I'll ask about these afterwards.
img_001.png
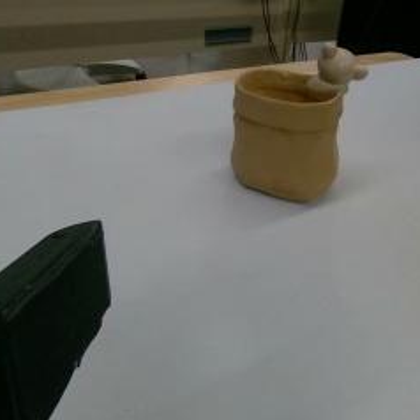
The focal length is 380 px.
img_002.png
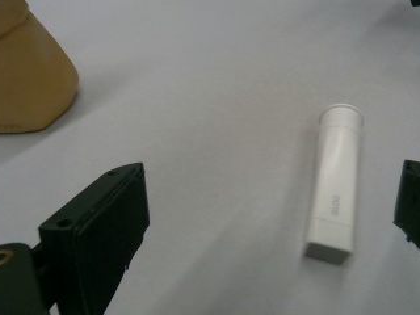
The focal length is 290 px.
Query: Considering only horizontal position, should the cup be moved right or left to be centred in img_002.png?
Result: right
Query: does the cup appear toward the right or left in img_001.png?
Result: right
